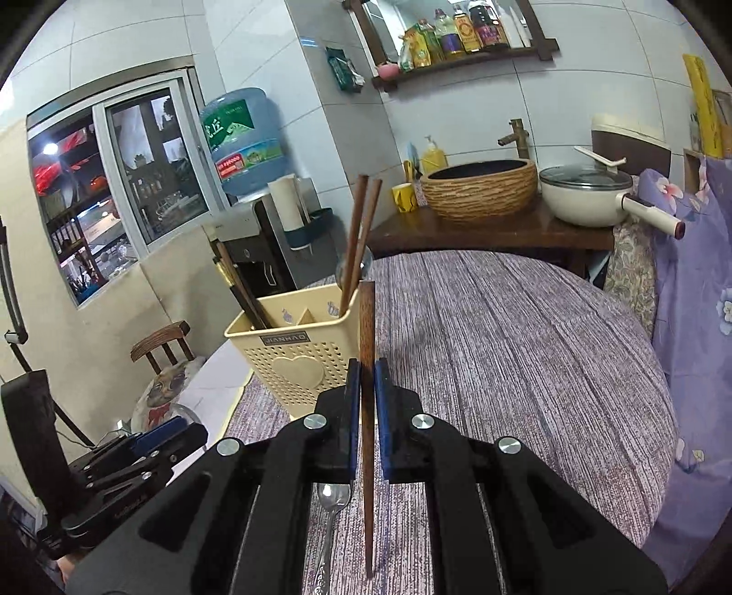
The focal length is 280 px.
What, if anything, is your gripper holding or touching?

I'm holding a brown wooden chopstick upright between my jaws.

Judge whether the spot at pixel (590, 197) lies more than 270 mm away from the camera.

Yes

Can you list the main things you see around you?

Chopsticks, utensil holder, spoon, table, white pan, woven basin, yellow mug, water bottle, chair, window, bottles on a shelf

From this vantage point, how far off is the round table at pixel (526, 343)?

I'd estimate 330 mm.

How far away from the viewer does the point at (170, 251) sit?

About 855 mm from the camera.

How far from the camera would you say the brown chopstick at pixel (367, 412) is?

It's roughly 118 mm from the lens.

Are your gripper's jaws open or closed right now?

My jaws are nearly closed, with just a thin stick between them.

